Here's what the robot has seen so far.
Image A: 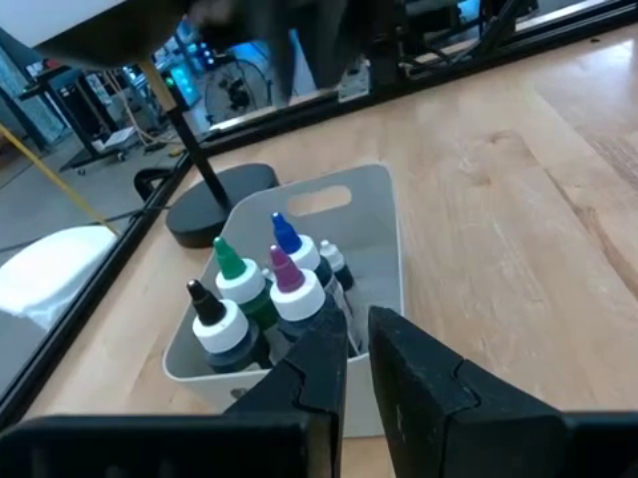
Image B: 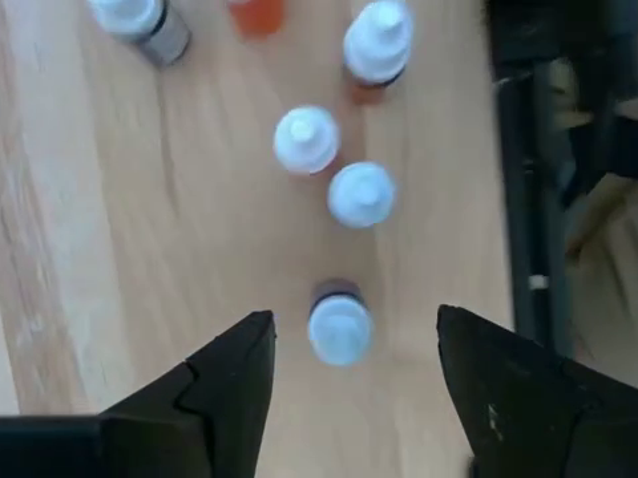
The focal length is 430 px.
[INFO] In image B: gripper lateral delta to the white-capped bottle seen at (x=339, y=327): 0.3 centimeters to the left
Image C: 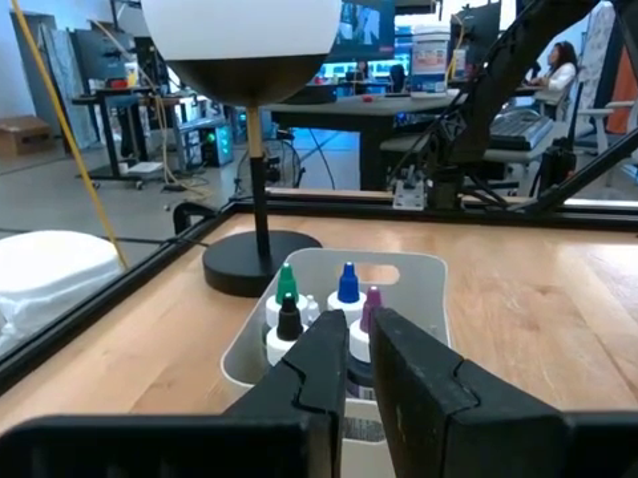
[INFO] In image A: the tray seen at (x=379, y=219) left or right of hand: right
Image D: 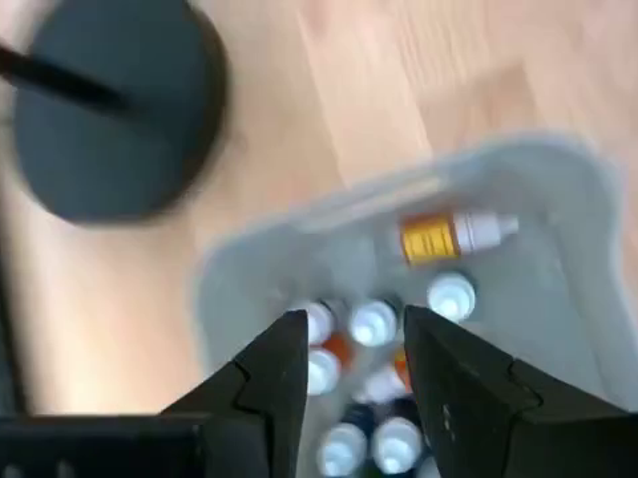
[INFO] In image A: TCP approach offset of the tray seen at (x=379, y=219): 26.4 centimeters
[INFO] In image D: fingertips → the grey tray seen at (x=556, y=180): 11.6 centimeters
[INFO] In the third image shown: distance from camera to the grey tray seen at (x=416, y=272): 38.1 centimeters
